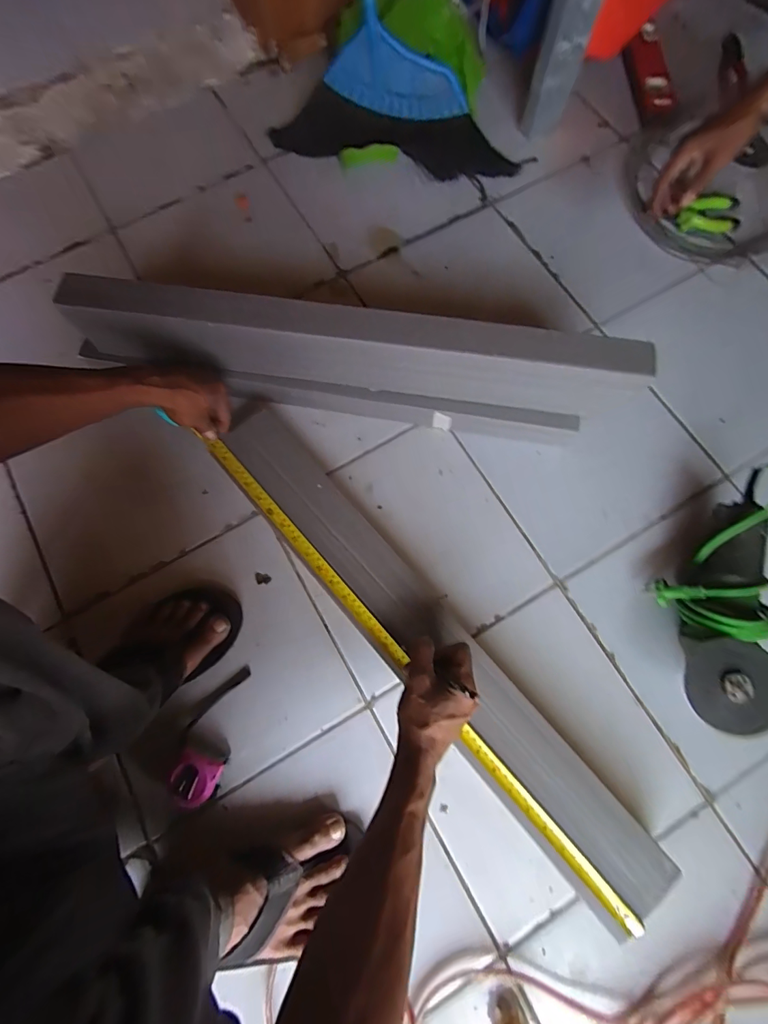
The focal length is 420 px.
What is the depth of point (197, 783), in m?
0.488
